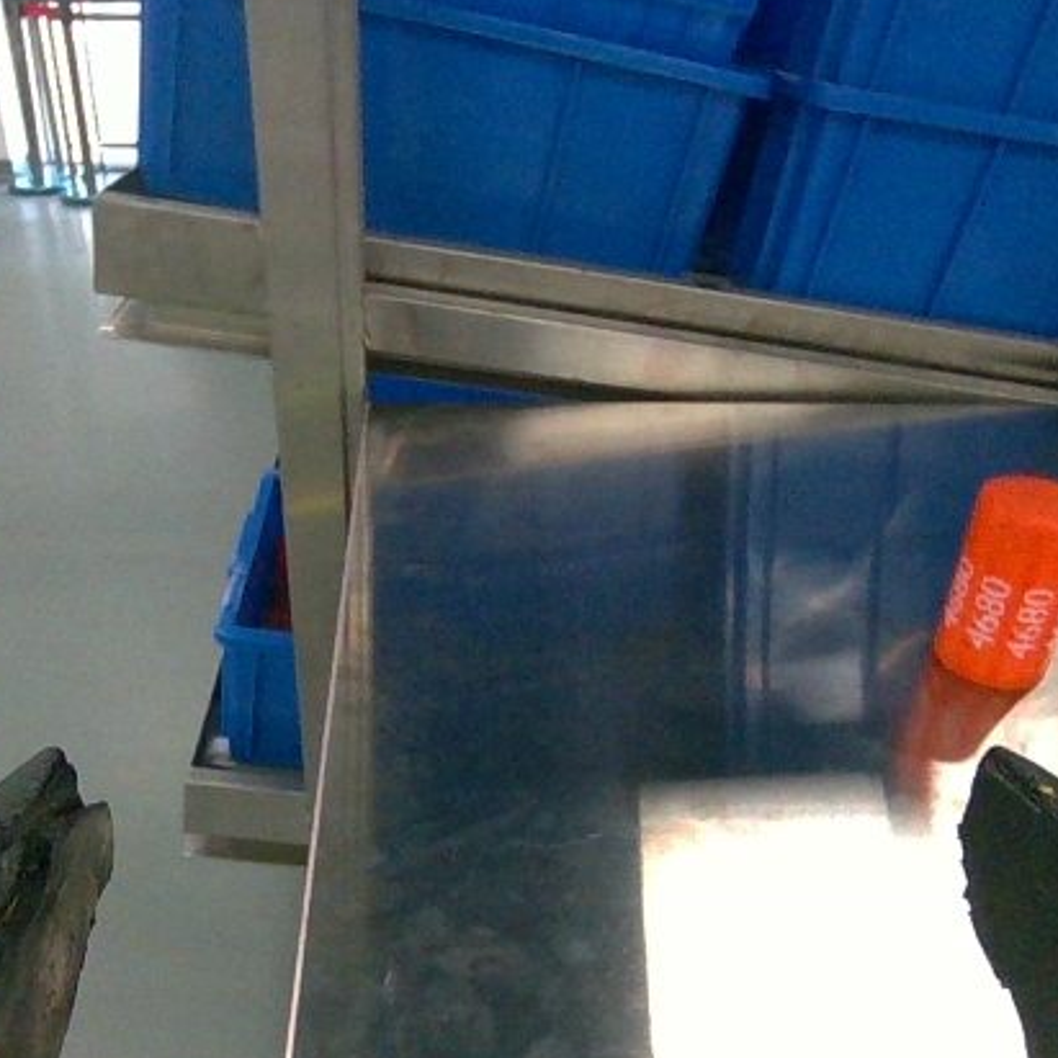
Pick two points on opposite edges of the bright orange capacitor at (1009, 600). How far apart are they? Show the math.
True size ≈ 9.2 cm
Opposite edges: (982, 684), (1050, 481)
Size in pixels = √((1050 − 982)² + (684 − 481)²) = 214 px
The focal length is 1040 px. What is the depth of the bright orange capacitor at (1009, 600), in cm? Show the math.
Distance from the camera = focal length × true size ÷ size in pixels = 1040 × 9.2 ÷ 214 = 44.7 cm
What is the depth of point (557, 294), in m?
0.757
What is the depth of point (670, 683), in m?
0.459
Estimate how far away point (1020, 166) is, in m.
0.743
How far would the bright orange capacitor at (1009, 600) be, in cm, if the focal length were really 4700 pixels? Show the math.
Distance from the camera = focal length × true size ÷ size in pixels = 4700 × 9.2 ÷ 214 = 202.1 cm
